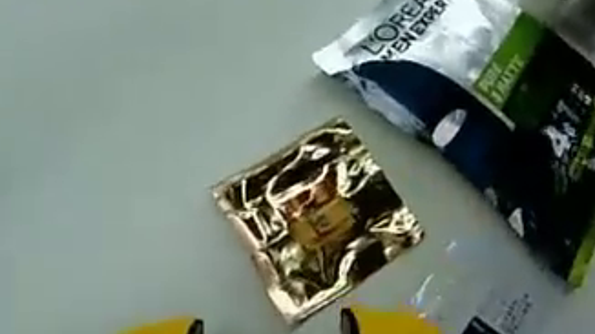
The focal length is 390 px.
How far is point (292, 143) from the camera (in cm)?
16.5
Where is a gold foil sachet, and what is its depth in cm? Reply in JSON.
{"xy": [318, 214], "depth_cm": 15.0}
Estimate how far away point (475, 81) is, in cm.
16.0
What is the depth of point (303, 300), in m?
0.136
